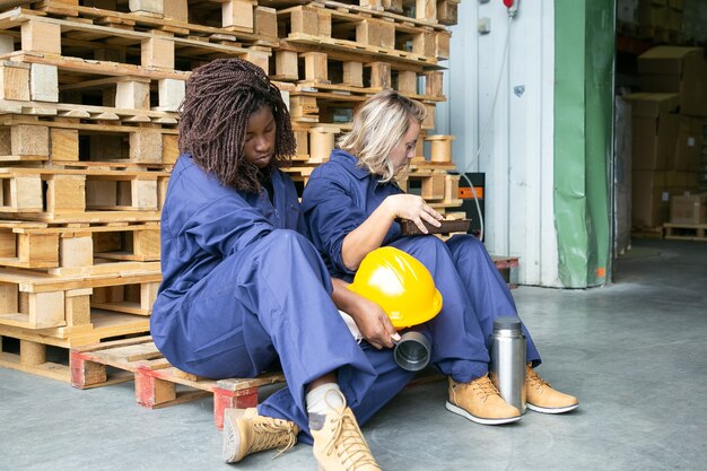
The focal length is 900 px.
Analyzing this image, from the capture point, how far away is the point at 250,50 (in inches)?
209

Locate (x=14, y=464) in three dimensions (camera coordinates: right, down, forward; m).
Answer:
(-1.14, 0.77, 3.04)

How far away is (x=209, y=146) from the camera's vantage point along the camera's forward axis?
3.30 m

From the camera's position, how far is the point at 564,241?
7.60 m

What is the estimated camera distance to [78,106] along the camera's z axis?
447cm

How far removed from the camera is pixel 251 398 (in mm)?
3404

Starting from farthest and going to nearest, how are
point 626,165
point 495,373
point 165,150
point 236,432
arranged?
1. point 626,165
2. point 165,150
3. point 495,373
4. point 236,432

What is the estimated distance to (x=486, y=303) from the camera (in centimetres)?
371

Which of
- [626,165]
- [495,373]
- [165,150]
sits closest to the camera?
[495,373]

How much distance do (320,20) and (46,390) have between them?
2.94 metres

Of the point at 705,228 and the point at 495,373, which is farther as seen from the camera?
the point at 705,228

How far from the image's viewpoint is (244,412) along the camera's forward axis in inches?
124

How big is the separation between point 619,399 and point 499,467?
1.16 metres

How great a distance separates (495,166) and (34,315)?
4864mm

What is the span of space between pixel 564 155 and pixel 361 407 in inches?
187

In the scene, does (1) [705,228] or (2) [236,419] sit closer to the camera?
(2) [236,419]

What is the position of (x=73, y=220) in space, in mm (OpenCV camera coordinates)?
(-1364, -72, 4410)

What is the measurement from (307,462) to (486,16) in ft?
19.3

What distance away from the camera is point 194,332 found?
3254mm

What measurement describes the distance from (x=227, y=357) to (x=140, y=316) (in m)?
1.73

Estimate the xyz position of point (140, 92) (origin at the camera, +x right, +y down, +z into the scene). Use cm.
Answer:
(-111, -75, 471)

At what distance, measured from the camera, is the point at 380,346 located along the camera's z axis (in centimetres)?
324

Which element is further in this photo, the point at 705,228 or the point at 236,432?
the point at 705,228
